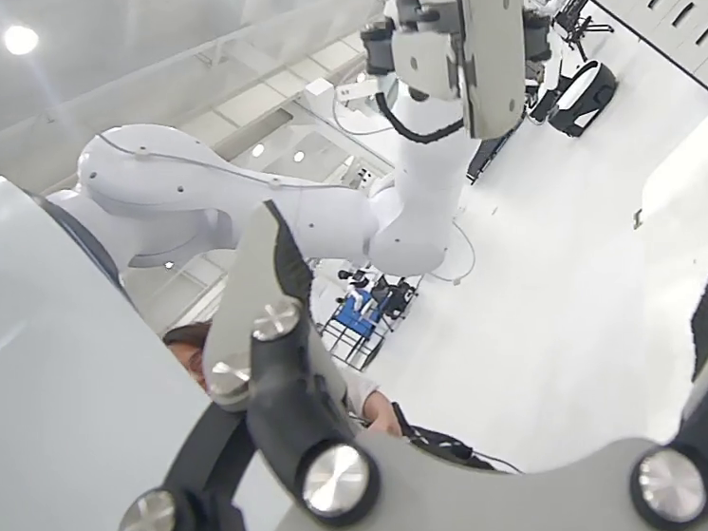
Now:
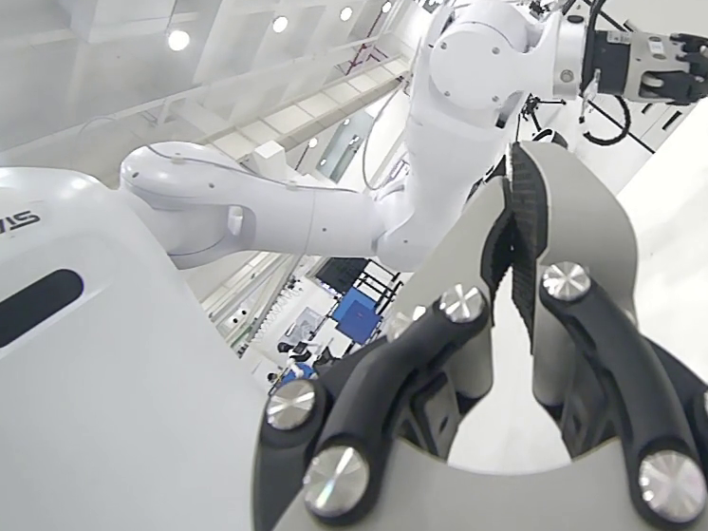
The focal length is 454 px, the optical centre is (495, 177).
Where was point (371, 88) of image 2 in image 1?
hidden
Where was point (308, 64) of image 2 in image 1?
out of view
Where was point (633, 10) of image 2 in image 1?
out of view
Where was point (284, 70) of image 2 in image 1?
[326, 8]
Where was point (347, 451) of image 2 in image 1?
on the gripper
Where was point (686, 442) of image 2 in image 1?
on the gripper
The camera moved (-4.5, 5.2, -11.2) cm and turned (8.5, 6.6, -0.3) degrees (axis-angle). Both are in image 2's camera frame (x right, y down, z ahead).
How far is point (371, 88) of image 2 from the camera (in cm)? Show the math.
Match in image 1: hidden, so can't triangulate
Depth: about 632.2 cm
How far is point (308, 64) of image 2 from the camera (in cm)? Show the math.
Match in image 1: out of view, so can't triangulate
Depth: about 587.7 cm
